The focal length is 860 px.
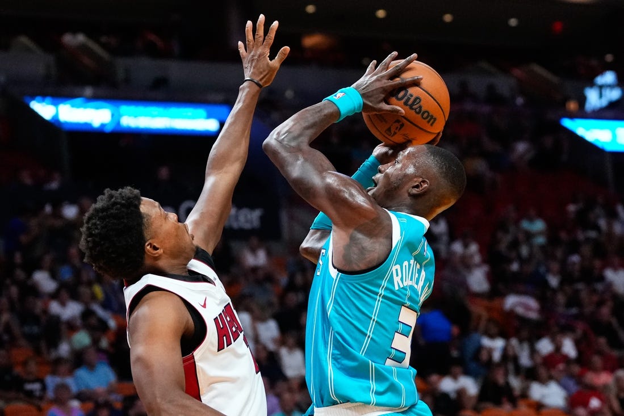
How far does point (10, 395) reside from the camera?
8820 mm

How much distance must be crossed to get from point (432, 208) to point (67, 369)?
256 inches

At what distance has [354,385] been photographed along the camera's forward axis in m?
3.32

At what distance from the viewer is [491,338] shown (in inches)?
458

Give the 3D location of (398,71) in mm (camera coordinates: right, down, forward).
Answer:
(390, -612, 3838)

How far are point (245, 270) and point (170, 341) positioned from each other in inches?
375

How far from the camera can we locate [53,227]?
1181cm

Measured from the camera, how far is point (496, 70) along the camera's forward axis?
21.3 meters

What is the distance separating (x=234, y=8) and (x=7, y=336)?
1066 cm

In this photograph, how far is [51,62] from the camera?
16.8 m

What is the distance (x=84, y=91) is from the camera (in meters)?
15.5

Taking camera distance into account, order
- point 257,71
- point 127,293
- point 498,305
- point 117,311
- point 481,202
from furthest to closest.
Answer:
point 481,202
point 498,305
point 117,311
point 257,71
point 127,293

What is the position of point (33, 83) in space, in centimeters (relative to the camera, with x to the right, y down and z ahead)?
(-506, -227, 1556)

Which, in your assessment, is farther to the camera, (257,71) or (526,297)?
(526,297)

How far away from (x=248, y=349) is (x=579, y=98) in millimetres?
18636

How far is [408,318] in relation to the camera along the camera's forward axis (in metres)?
3.52

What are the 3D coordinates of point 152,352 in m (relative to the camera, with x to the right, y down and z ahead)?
(-0.52, 0.47, 2.79)

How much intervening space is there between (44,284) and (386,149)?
25.1 feet

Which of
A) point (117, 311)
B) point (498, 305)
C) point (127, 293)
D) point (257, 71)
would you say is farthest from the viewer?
point (498, 305)

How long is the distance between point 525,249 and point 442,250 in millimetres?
1699

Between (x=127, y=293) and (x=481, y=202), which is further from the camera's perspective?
(x=481, y=202)

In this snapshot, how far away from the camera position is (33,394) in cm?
890

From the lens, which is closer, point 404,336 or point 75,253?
point 404,336
